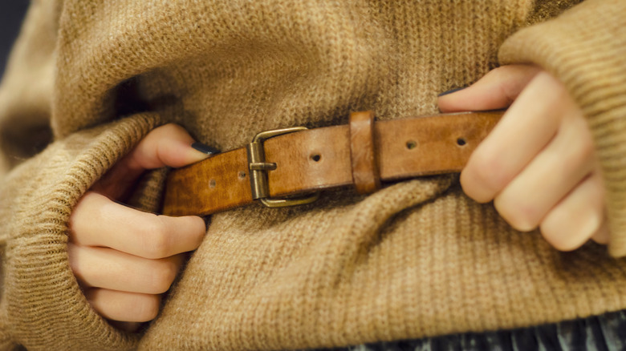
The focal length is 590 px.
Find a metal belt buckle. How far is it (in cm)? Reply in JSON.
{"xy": [266, 167], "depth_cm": 31.5}
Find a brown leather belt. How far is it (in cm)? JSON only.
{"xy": [327, 161], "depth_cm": 30.2}
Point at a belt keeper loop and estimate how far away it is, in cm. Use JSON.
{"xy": [363, 152], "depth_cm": 29.0}
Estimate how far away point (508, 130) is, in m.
0.263
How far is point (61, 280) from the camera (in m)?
0.328
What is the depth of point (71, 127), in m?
0.396
